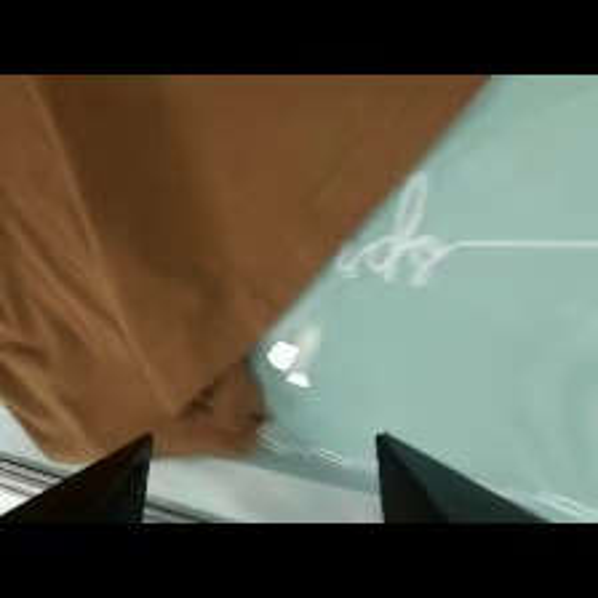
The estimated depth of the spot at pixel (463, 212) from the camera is 23cm.
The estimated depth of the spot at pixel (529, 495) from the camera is 28cm.
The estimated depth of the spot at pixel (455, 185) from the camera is 22cm.
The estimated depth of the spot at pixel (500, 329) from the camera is 24cm.
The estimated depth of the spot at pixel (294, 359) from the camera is 31cm.
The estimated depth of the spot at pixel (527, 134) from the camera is 21cm.
